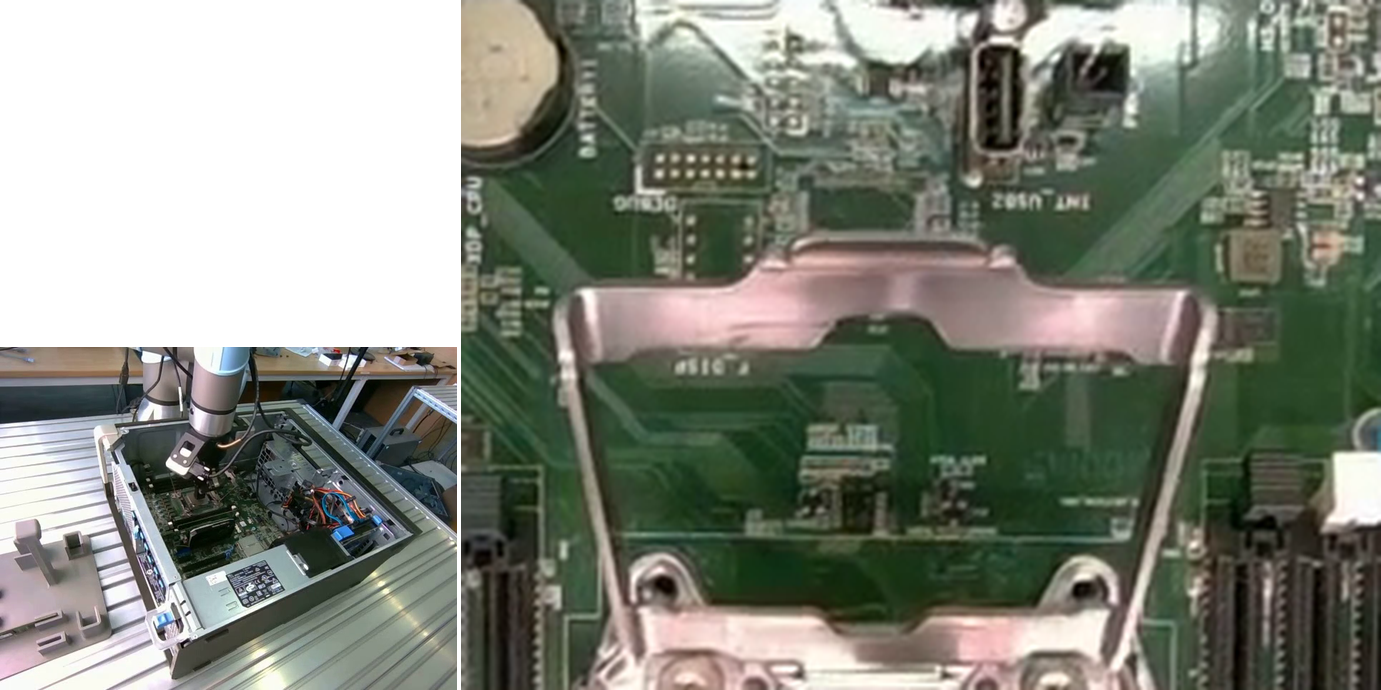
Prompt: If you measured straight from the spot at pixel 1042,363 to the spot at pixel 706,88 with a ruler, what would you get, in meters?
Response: 0.057 metres

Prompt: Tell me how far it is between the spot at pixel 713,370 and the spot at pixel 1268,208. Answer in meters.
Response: 0.077 metres

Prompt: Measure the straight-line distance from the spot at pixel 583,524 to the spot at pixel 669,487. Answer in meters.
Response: 0.013 metres

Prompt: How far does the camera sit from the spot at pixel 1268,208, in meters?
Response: 0.182 metres

